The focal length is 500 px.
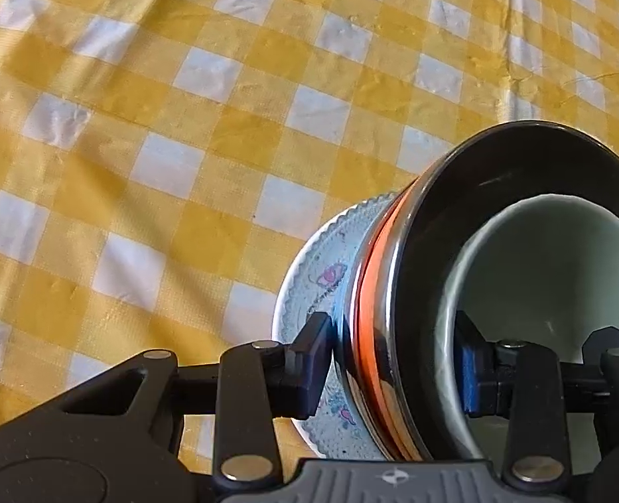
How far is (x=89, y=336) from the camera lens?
0.200 m

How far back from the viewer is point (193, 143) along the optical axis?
23.2 centimetres

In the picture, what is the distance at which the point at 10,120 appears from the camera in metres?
0.210

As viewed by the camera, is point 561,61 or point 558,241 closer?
point 558,241

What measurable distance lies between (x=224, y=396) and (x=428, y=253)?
0.213 ft

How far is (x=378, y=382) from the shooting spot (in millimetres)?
111

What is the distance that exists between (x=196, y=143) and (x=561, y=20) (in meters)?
0.300

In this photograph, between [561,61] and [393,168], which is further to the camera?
[561,61]

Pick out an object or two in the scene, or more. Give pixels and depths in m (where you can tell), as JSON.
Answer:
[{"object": "patterned glass plate", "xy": [312, 267]}, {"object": "pale green bowl", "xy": [578, 267], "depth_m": 0.145}, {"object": "yellow checked tablecloth", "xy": [192, 28], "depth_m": 0.246}, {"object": "steel bowl", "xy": [458, 195], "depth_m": 0.129}]

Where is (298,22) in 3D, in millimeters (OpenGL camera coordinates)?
(-9, 130, -263)

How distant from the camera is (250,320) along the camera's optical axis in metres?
0.219

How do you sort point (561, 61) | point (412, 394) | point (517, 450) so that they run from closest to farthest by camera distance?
point (517, 450) < point (412, 394) < point (561, 61)

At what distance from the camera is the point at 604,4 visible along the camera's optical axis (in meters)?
0.353

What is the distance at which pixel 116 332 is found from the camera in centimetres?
20.3

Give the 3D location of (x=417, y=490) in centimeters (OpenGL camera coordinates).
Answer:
(1.3, -3.1, -5.8)

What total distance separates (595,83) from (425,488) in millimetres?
365

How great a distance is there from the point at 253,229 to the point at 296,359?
126 millimetres

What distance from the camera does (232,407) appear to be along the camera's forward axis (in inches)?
3.23
